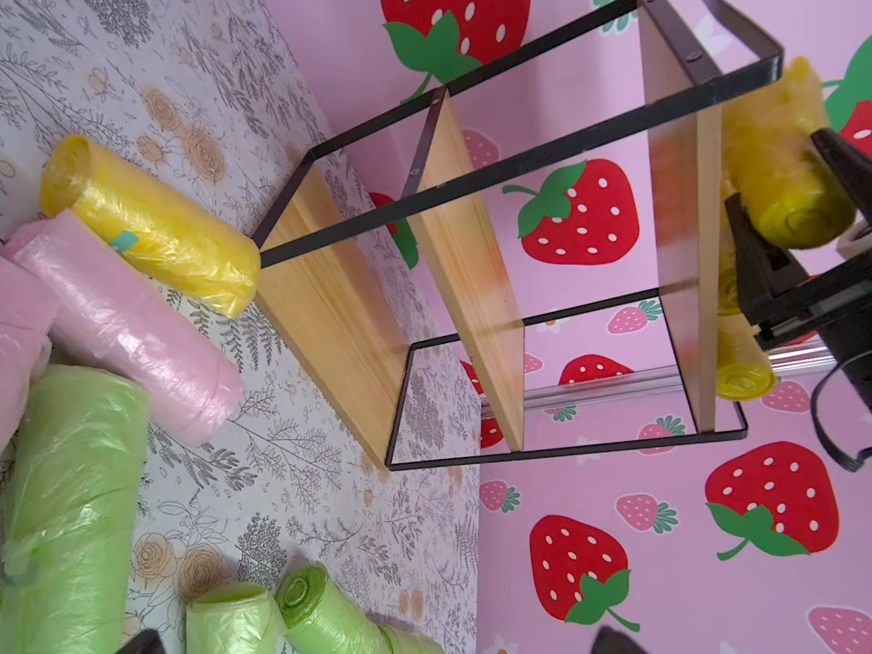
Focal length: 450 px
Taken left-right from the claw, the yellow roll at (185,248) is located 130 mm left.
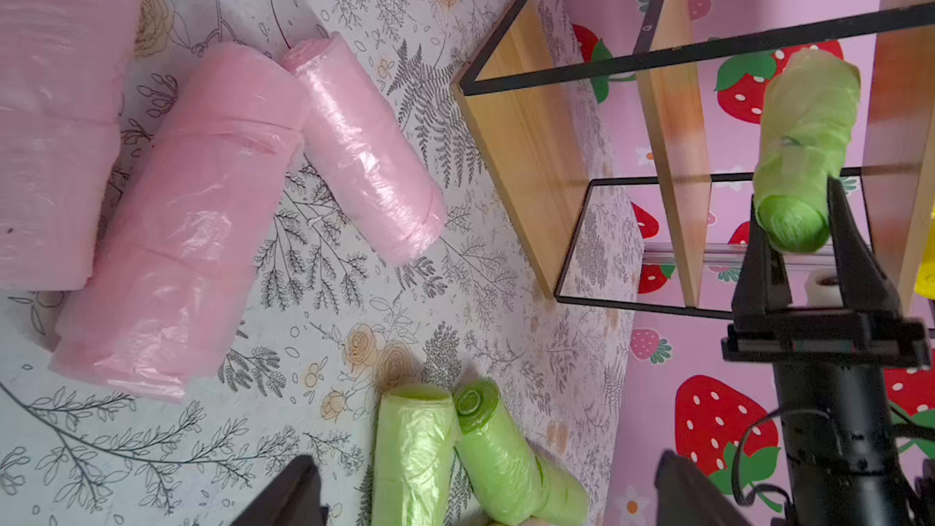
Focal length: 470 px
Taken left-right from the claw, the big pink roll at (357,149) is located 80 mm left.
